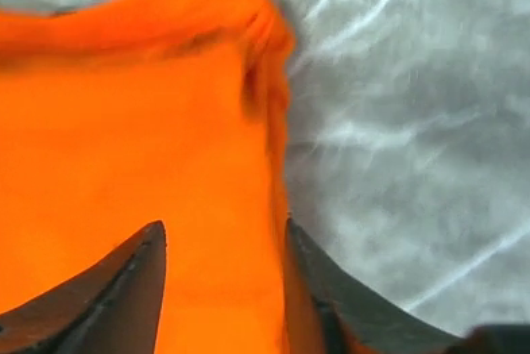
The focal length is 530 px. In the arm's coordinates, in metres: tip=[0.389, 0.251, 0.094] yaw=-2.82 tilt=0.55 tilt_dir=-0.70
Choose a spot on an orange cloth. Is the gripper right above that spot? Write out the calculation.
Orange cloth: pixel (37, 135)
Going straight down, the gripper lands at: (275, 160)
Gap right in the image ≈ -0.103 m
Gap up in the image ≈ 0.001 m
Image right, in the arm's axes = (cos(yaw), sin(yaw)) = (cos(-2.82), sin(-2.82)) = (-0.949, -0.316)
Image up, in the arm's axes = (-sin(yaw), cos(yaw)) = (0.316, -0.949)
Move = gap right × image right + gap up × image up = -0.103 × (-0.949, -0.316) + 0.001 × (0.316, -0.949) = (0.098, 0.032) m
Goal = tip + move = (0.389, 0.251) + (0.098, 0.032) = (0.487, 0.283) m
Distance to move = √(0.098² + 0.032²) = 0.103 m
Lined up (within 0.02 m)? 0.103 ≥ 0.02, so no
